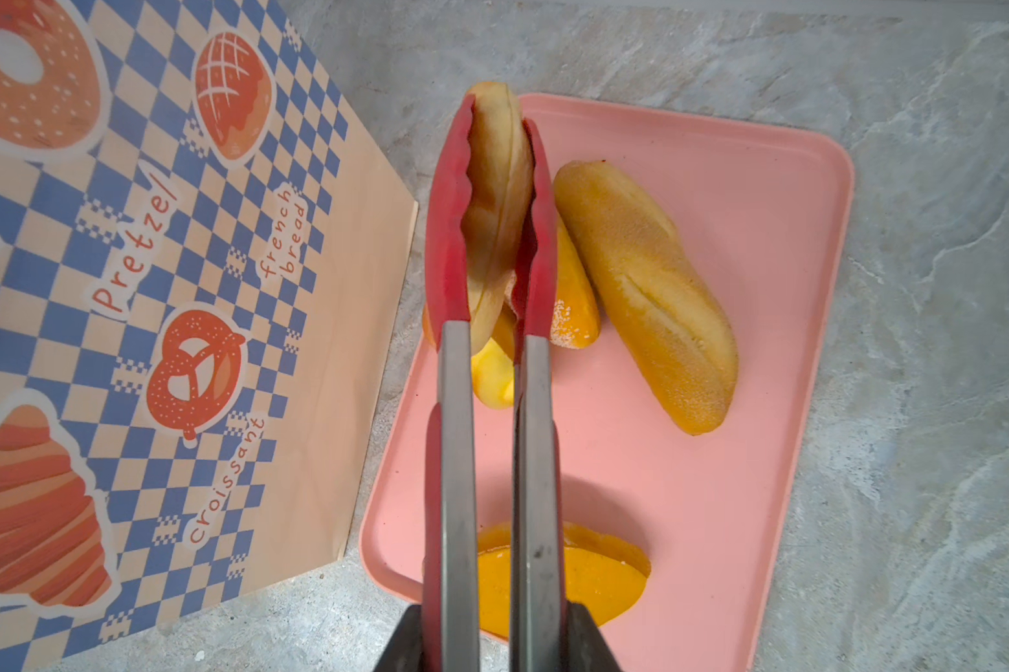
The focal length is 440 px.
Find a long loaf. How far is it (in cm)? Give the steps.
Pixel: (649, 292)
Edges: (580, 161), (724, 417)
Size in pixels = √((724 − 580)² + (417 − 161)²) = 294 px
True size ≈ 18.4 cm
Distance from the camera = focal length × true size / size in pixels = 440 × 18.4 / 294 = 27.5 cm
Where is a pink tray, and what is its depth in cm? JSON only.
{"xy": [771, 266], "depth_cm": 30.7}
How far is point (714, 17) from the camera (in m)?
0.351
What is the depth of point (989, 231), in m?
0.289
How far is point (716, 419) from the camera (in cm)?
27.3
